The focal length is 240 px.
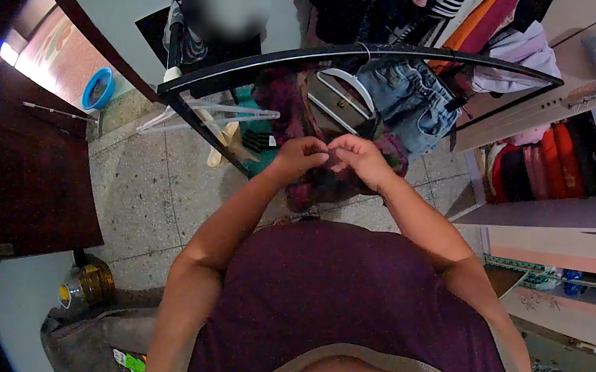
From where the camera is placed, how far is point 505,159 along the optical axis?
1.207 m

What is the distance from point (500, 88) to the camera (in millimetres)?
709

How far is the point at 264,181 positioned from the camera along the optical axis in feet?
1.363

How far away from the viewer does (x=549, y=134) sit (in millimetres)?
834

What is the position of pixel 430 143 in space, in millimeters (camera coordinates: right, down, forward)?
(373, -127, 599)

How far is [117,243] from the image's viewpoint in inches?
49.99

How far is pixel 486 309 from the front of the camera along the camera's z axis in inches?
6.82

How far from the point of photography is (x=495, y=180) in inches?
50.82

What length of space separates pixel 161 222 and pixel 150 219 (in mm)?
87

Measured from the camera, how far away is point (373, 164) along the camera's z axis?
0.399 meters

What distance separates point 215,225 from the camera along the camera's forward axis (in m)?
0.375

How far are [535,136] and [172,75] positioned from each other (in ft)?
5.655

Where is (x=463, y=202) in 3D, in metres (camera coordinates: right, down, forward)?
(1.256, 0.114, 1.508)

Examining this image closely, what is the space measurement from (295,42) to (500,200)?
172.3 centimetres

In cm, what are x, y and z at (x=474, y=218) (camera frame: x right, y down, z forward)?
(134.4, 24.2, 146.5)
